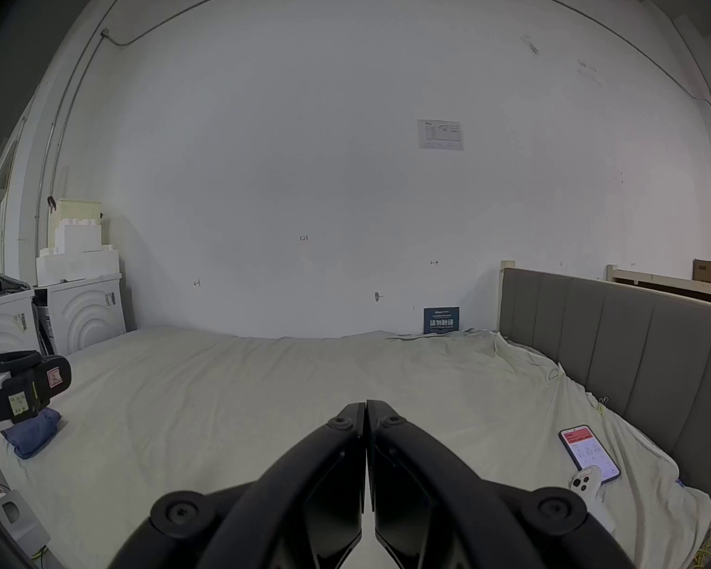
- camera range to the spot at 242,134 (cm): 117.3
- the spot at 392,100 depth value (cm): 109.3
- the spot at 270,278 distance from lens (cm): 124.5
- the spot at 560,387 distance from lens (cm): 49.7
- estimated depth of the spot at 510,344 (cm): 84.6
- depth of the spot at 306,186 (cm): 118.3
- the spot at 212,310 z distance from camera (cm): 129.2
